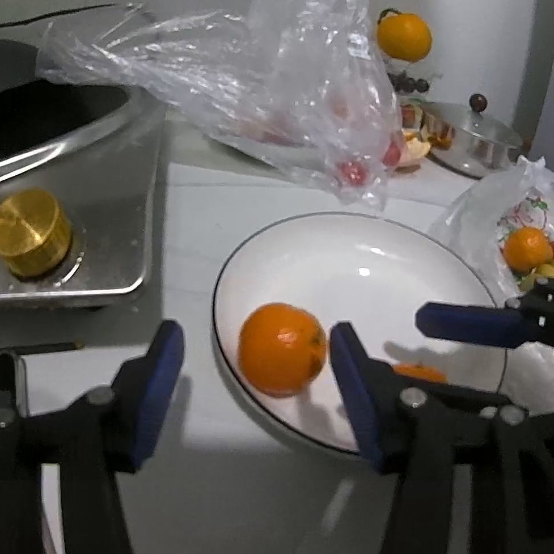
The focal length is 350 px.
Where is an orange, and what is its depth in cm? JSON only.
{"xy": [282, 346], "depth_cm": 14.5}
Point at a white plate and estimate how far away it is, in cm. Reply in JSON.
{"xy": [367, 272], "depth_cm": 24.1}
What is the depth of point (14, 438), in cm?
5.5
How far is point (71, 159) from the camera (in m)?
0.205
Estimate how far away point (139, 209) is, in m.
0.169
